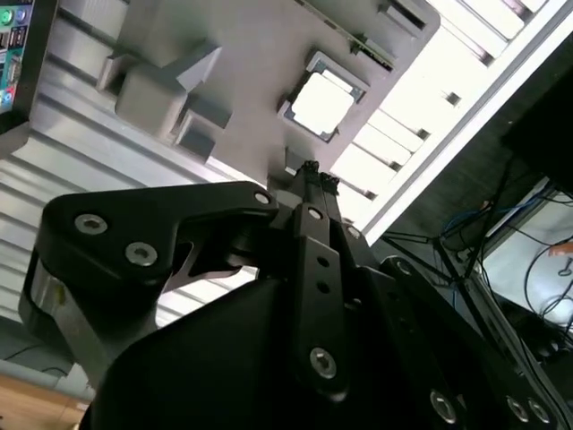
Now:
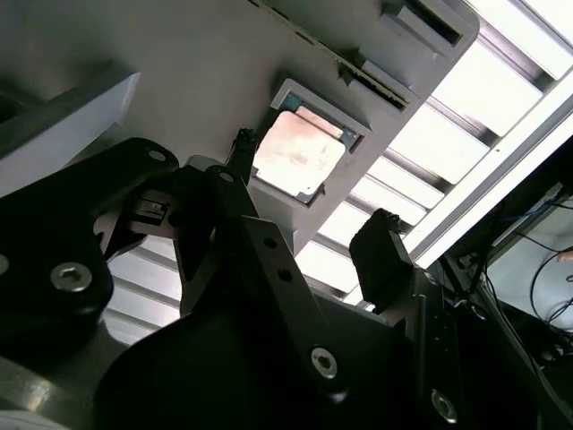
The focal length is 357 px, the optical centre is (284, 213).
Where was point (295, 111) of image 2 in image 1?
[321, 73]
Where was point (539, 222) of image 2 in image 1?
[531, 217]
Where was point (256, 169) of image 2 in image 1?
[293, 114]
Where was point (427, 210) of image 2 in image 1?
[411, 153]
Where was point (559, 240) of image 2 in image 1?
[550, 235]
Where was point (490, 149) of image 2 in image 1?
[453, 106]
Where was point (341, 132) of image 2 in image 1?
[351, 88]
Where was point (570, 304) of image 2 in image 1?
[563, 298]
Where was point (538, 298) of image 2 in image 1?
[532, 292]
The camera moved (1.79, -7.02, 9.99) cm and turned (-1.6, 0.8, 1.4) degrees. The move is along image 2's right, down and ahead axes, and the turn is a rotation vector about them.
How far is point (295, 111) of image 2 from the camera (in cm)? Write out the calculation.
Match in image 1: (321, 73)
Lens distortion: small
Without the rotation = (321, 73) rotated by (1.6, -0.8, -1.4) degrees = (313, 61)
Disparity in y = 61 - 111 = -50 px
Pixels from centre = 61 - 213 = -152 px
Depth = (focal length * move down - pixels from centre * move ahead) / disparity = (357 * (-7.02) - (-152) * 9.99) / (-50) = (-2506.14 - (-1518.48)) / (-50) = -987.66 / (-50) = 19.8 cm
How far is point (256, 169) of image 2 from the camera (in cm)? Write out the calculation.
Match in image 1: (293, 114)
Lens distortion: small
Without the rotation = (293, 114) rotated by (1.6, -0.8, -1.4) degrees = (286, 103)
Disparity in y = 103 - 169 = -66 px
Pixels from centre = 103 - 213 = -110 px
Depth = (focal length * move down - pixels from centre * move ahead) / disparity = (357 * (-7.02) - (-110) * 9.99) / (-66) = (-2506.14 - (-1098.9)) / (-66) = -1407.24 / (-66) = 21.3 cm
